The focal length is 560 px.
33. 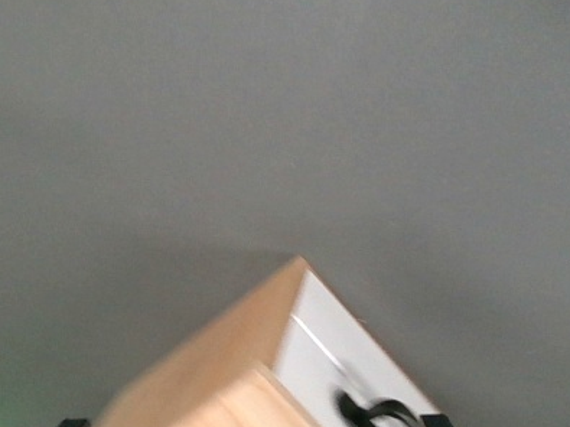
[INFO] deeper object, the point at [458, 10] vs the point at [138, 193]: The point at [138, 193].
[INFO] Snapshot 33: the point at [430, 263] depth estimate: 0.505 metres.
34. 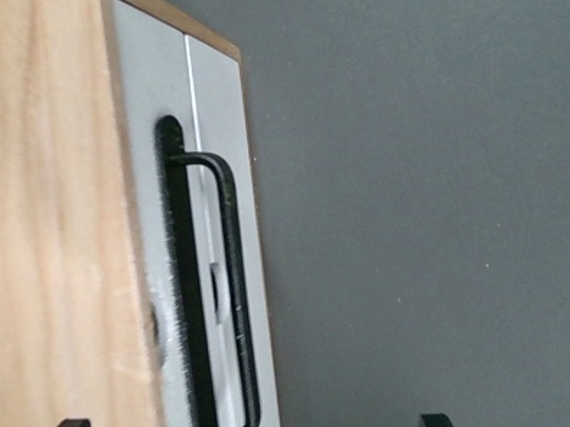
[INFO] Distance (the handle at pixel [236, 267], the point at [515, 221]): 0.229 metres.
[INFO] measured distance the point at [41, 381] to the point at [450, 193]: 0.304 metres.
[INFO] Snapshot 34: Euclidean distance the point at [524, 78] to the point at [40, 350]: 0.361 metres.
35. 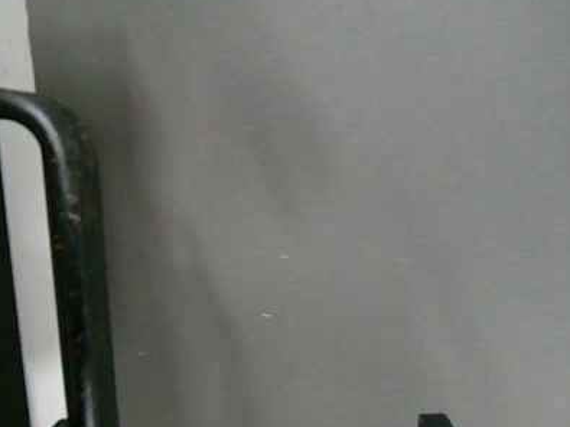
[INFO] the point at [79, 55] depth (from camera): 0.284 metres.
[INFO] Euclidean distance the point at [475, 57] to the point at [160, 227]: 0.172 metres.
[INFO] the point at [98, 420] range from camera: 0.136 metres.
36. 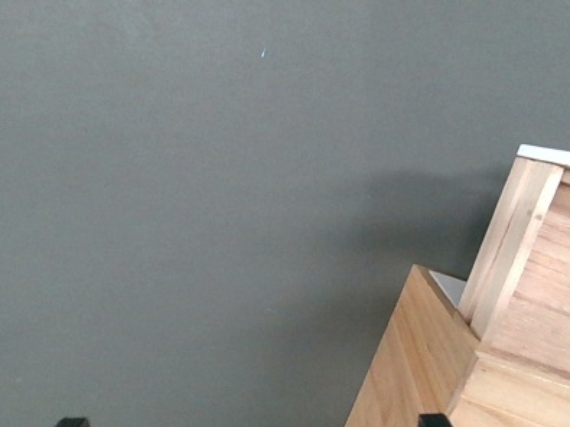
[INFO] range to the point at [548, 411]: 0.364 metres.
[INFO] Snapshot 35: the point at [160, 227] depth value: 0.288 metres.
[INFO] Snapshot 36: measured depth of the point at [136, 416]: 0.608 metres.
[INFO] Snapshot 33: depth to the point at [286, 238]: 0.519 metres.
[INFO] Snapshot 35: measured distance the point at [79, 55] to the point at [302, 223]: 0.139 metres.
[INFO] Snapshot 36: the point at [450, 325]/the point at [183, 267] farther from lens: The point at [183, 267].
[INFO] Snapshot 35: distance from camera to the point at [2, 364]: 0.157 metres.
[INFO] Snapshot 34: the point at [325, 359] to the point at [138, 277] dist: 0.242 metres.
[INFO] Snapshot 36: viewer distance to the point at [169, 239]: 0.565 metres.
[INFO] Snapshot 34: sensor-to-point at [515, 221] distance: 0.414 metres.
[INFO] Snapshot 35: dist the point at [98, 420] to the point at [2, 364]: 0.041 metres.
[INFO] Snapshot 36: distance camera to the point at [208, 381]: 0.597 metres.
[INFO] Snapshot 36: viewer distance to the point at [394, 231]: 0.559 metres.
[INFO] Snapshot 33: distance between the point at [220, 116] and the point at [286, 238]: 0.125 metres.
